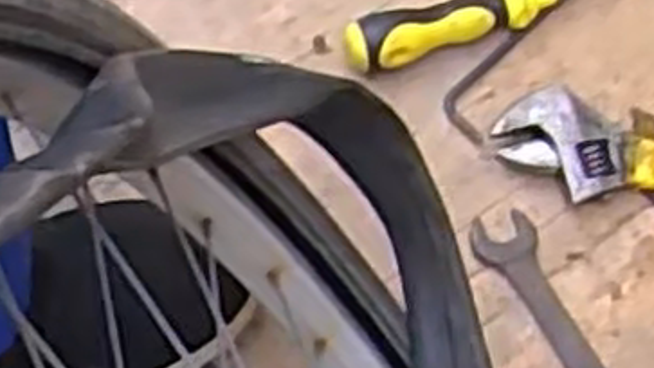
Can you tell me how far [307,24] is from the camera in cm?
71.1

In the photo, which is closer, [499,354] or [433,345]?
[433,345]

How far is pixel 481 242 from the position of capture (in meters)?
0.68

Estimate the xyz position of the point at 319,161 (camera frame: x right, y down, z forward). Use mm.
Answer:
(-4, -11, 643)

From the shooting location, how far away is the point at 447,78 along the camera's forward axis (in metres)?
0.71

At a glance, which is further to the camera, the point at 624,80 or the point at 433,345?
the point at 624,80

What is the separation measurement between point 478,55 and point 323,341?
217 mm

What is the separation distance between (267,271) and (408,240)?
7.2cm

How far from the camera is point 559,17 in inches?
28.34

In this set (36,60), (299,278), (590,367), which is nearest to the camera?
(36,60)

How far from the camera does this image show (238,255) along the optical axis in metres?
0.54

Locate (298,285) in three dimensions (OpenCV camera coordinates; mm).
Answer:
(-12, 44, 553)

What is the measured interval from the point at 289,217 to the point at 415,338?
0.295 ft

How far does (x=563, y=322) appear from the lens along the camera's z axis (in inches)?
26.41

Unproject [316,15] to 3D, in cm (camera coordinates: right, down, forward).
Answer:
(-0.6, -9.3, 71.4)

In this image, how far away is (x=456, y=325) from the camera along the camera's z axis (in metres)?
0.57

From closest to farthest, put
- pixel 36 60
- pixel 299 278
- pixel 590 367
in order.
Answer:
pixel 36 60 → pixel 299 278 → pixel 590 367

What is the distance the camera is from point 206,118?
456 millimetres

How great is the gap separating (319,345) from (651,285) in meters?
0.21

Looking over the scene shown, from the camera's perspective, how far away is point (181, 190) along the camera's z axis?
19.82 inches

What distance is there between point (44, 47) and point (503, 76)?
36.7cm

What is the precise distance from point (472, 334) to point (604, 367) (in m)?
0.12

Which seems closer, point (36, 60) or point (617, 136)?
point (36, 60)
